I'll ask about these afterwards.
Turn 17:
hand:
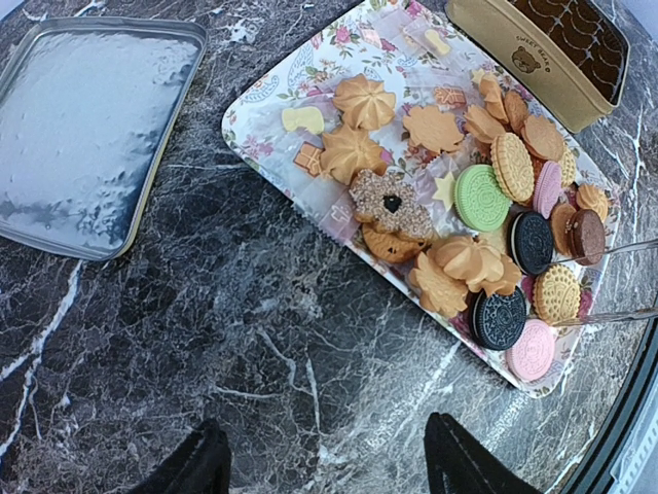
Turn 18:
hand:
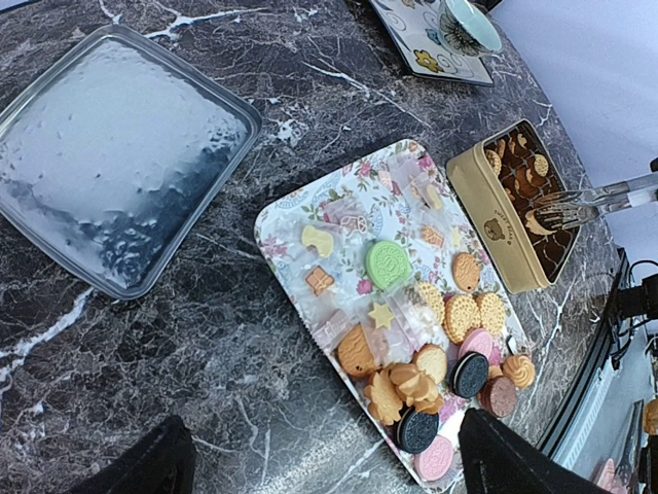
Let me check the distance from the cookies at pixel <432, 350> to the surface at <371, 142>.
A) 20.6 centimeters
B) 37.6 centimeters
A
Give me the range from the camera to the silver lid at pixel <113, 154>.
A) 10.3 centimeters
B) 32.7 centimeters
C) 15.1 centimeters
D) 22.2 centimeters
D
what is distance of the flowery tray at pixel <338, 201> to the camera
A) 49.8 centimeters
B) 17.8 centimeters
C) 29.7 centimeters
C
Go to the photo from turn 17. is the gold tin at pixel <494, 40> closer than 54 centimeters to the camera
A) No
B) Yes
B
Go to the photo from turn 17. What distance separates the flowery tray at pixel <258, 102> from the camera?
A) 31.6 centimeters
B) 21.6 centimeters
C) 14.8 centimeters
B
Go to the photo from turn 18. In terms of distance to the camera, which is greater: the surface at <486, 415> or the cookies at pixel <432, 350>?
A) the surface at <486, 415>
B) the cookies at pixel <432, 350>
B
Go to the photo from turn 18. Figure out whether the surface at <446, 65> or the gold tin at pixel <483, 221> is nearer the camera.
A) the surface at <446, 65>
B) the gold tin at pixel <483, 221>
B
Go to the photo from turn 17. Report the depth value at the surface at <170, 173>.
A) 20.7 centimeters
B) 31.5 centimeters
A
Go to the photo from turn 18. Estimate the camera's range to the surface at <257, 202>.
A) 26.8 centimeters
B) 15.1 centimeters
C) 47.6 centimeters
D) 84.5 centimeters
A
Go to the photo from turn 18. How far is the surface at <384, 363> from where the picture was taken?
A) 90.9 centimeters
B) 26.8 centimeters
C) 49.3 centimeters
B
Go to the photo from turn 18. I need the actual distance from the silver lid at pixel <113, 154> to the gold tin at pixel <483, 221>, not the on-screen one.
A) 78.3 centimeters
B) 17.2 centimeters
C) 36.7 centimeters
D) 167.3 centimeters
C
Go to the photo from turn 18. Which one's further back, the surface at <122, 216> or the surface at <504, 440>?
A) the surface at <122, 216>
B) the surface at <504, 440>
A
